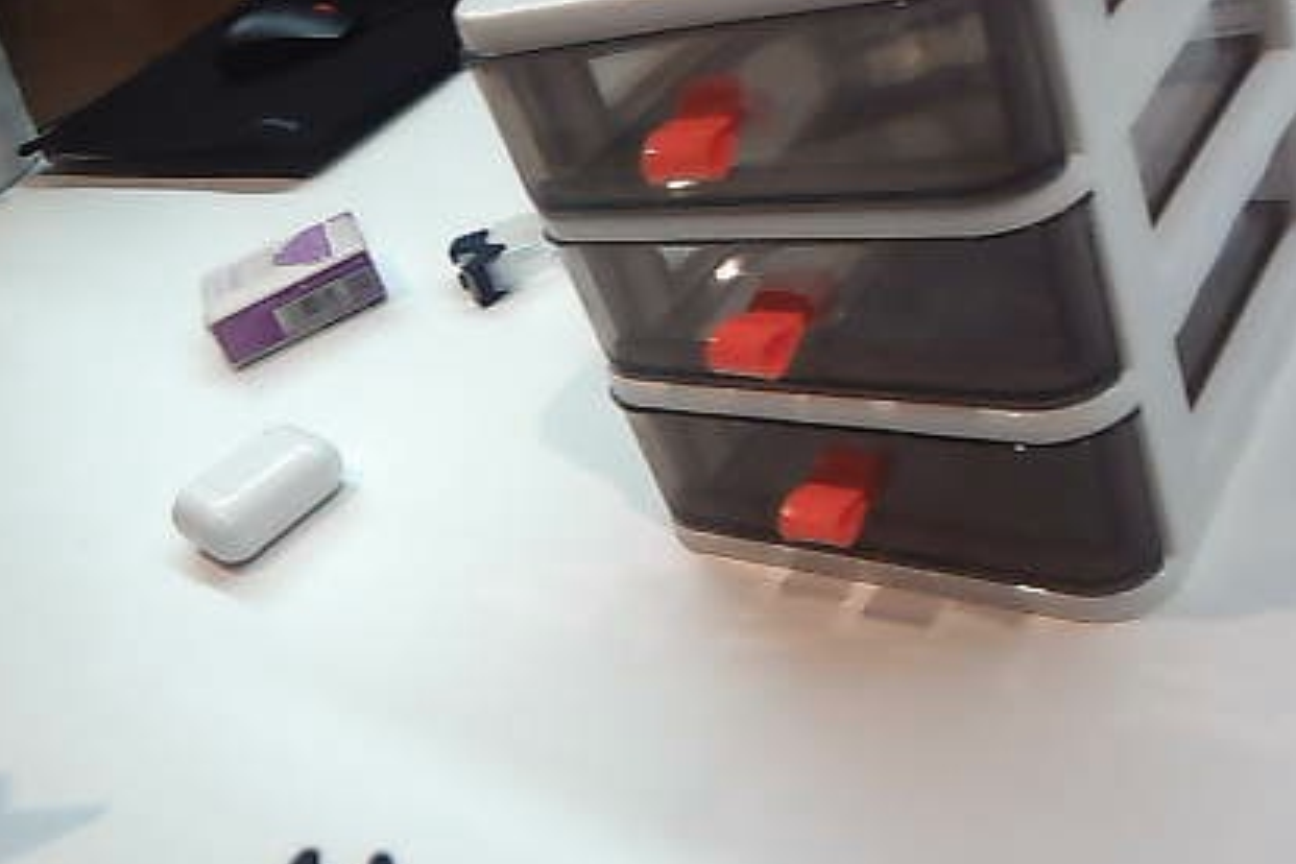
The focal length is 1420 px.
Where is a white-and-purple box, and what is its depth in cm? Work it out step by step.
Location: (308, 283)
Opposite edges: (208, 327), (367, 253)
Size in the image = sqrt((367 - 208)**2 + (327 - 253)**2) = 175 px
True size ~ 7.3 cm
Depth = focal length * true size / size in the image = 1420 * 7.3 / 175 = 59.2 cm
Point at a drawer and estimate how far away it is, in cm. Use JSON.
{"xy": [1059, 518], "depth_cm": 30.5}
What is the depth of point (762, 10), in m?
0.27
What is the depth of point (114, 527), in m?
0.53
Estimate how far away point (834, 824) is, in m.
0.29
